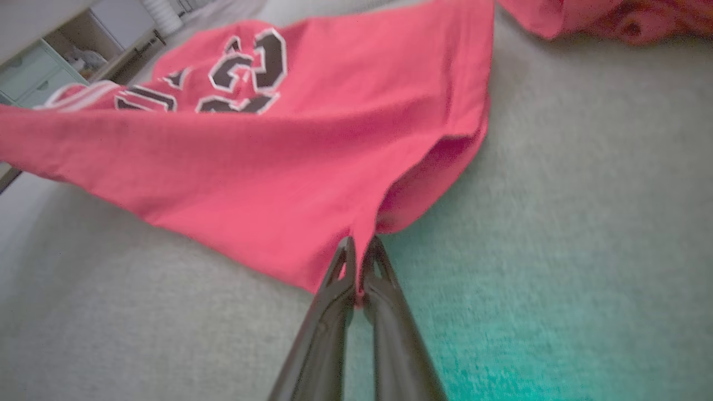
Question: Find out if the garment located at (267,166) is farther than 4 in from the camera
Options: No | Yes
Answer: Yes

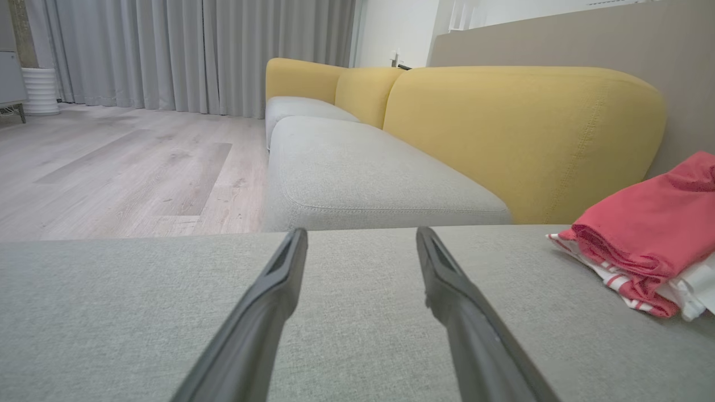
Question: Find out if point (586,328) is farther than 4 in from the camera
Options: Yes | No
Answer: Yes

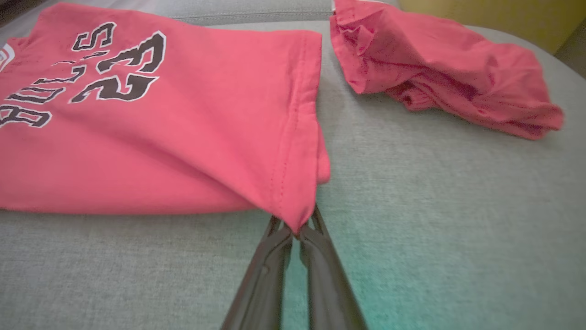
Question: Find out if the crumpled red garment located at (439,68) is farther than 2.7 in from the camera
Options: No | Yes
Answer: Yes

